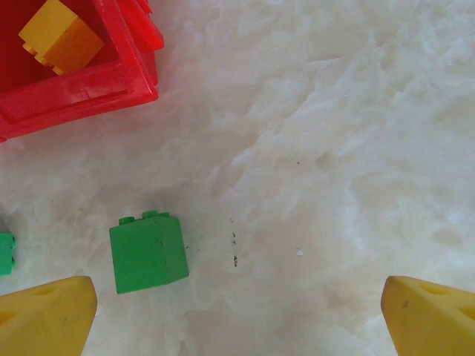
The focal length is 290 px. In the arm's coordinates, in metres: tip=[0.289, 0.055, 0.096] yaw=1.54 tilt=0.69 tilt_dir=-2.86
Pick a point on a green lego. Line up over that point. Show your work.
Green lego: pixel (148, 254)
Where the gripper would land: (274, 266)
Gap right in the image: about -0.065 m
Gap up in the image: about 0.009 m
Image right, in the arm's axes = (cos(yaw), sin(yaw)) = (cos(1.54), sin(1.54)) = (0.031, 1.000)
Image up, in the arm's axes = (-sin(yaw), cos(yaw)) = (-1.000, 0.031)
Move = gap right * image right + gap up * image up = -0.065 * (0.031, 1.000) + 0.009 * (-1.000, 0.031) = (-0.011, -0.065) m
New position = tip + move = (0.289, 0.055) + (-0.011, -0.065) = (0.278, -0.010) m
Distance to move = sqrt((-0.011)^2 + (-0.065)^2) = 0.066 m
Lined up before moving (within 0.02 m)? 0.066 >= 0.02, so no
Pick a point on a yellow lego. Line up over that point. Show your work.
Yellow lego: pixel (61, 34)
Where the gripper would land: (274, 266)
Gap right in the image: about -0.139 m
Gap up in the image: about 0.158 m
Image right, in the arm's axes = (cos(yaw), sin(yaw)) = (cos(1.54), sin(1.54)) = (0.031, 1.000)
Image up, in the arm's axes = (-sin(yaw), cos(yaw)) = (-1.000, 0.031)
Move = gap right * image right + gap up * image up = -0.139 * (0.031, 1.000) + 0.158 * (-1.000, 0.031) = (-0.162, -0.134) m
New position = tip + move = (0.289, 0.055) + (-0.162, -0.134) = (0.127, -0.079) m
Distance to move = sqrt((-0.162)^2 + (-0.134)^2) = 0.210 m
Lined up before moving (within 0.02 m)? 0.210 >= 0.02, so no
